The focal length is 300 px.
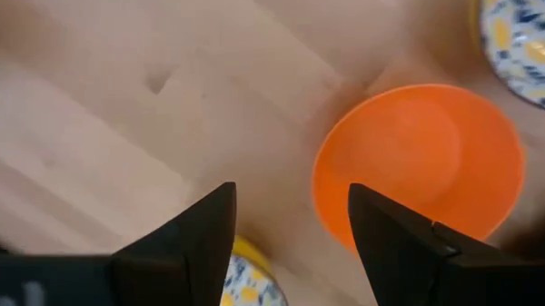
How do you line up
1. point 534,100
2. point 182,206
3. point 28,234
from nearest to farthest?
point 534,100
point 182,206
point 28,234

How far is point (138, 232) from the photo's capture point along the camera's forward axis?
27.5cm

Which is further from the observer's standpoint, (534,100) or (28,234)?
(28,234)

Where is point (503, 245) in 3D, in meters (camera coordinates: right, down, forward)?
(0.178, 0.071, 0.227)

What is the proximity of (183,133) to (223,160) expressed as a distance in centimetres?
3.9

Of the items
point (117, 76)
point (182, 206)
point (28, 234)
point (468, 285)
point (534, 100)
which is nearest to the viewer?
point (468, 285)

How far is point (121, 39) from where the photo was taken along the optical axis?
0.216m

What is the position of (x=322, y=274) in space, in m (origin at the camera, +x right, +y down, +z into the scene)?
(0.044, 0.108, 0.261)

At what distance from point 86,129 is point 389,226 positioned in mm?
254

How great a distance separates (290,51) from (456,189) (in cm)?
14.9

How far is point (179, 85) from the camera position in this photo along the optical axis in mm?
221

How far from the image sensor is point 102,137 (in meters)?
0.246

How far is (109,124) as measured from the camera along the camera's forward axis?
9.47 inches

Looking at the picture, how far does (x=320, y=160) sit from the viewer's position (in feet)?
0.694

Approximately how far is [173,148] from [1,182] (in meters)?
0.191

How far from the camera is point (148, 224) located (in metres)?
0.270

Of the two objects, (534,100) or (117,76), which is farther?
(117,76)

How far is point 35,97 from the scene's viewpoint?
24.2 centimetres

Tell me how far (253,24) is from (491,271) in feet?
0.627

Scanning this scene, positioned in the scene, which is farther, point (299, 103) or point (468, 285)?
point (299, 103)

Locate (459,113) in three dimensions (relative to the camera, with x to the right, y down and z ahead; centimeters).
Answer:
(11.8, -2.5, 18.7)

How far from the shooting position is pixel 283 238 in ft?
0.833
